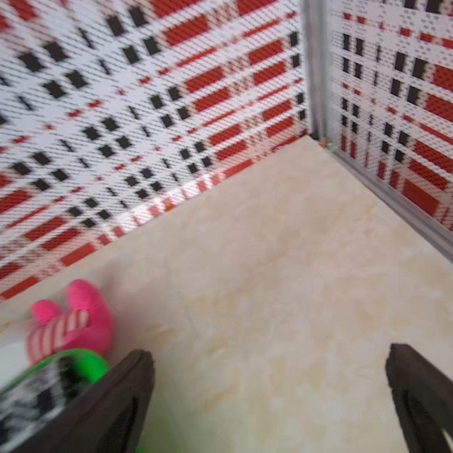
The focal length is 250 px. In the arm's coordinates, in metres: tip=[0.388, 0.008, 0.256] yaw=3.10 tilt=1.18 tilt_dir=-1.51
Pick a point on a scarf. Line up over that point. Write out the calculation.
Scarf: pixel (20, 400)
Spot straight below the gripper: (317, 427)
Offset right in the image ~ -0.260 m
Offset up in the image ~ 0.010 m
Image right, in the arm's axes = (cos(yaw), sin(yaw)) = (cos(3.10), sin(3.10)) = (-0.999, 0.042)
Image up, in the arm's axes = (-sin(yaw), cos(yaw)) = (-0.042, -0.999)
Move = offset right * image right + offset up * image up = -0.260 * (-0.999, 0.042) + 0.010 * (-0.042, -0.999) = (0.259, -0.021) m
Goal = tip + move = (0.388, 0.008) + (0.259, -0.021) = (0.647, -0.013) m
Distance to move = sqrt(0.259**2 + (-0.021)**2) = 0.260 m
Lined up to begin with (within 0.02 m)? 0.260 >= 0.02, so no
